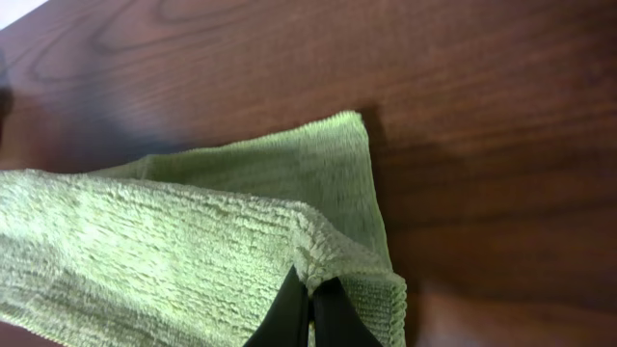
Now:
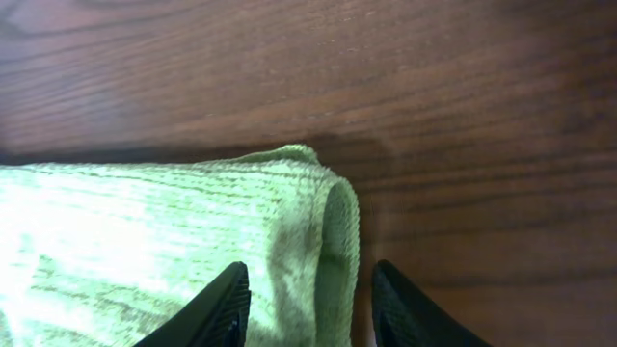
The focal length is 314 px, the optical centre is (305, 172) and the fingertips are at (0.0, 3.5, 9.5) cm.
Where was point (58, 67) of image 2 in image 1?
[140, 73]
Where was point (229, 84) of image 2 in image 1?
[283, 73]
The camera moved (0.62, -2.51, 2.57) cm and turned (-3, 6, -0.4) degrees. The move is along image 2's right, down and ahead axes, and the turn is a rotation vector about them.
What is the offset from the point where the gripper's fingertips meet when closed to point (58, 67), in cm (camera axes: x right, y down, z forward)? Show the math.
Same point in image 1: (140, 73)
Lens distortion: small
With the camera's turn undone = (140, 73) rotated by (3, -6, 0.4) degrees = (93, 46)
Parallax in x = 93 - 58 = 35 px
Pixels from centre = 93 - 305 = -212 px
Depth = (focal length × move right - pixels from centre × move ahead) / parallax = (314 × 0.62 - (-212) × 2.57) / 35 = (194.68 - (-544.84)) / 35 = 739.52 / 35 = 21.1 cm
Right of the camera ≈ -16.9 cm
Down from the camera ≈ -7.1 cm
From the fingertips = (right, down, depth) - fingertips = (-16.9, -7.1, 21.1) - (0.0, 3.5, 9.5) = (-16.9, -10.6, 11.6) cm
Would closing now pinch that exact spot? no
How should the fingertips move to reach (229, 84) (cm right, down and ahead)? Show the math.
Same point in image 1: (283, 73)
Lens distortion: small
With the camera's turn undone = (283, 73) rotated by (3, -6, 0.4) degrees = (250, 53)
Parallax in y = 53 - 84 = -31 px
Pixels from centre = 53 - 172 = -119 px
Depth = (focal length × move down - pixels from centre × move ahead) / parallax = (314 × (-2.51) - (-119) × 2.57) / (-31) = (-788.14 - (-305.83)) / (-31) = -482.31 / (-31) = 15.6 cm
Right of the camera = (x - centre x) × depth / focal length = (229 - 305) × 15.6 / 314 = -3.8 cm
Down from the camera = (y - centre y) × depth / focal length = (84 - 172) × 15.6 / 314 = -4.4 cm
From the fingertips = (right, down, depth) - fingertips = (-3.8, -4.4, 15.6) - (0.0, 3.5, 9.5) = (-3.8, -7.9, 6.1) cm
Would closing now pinch that exact spot? no
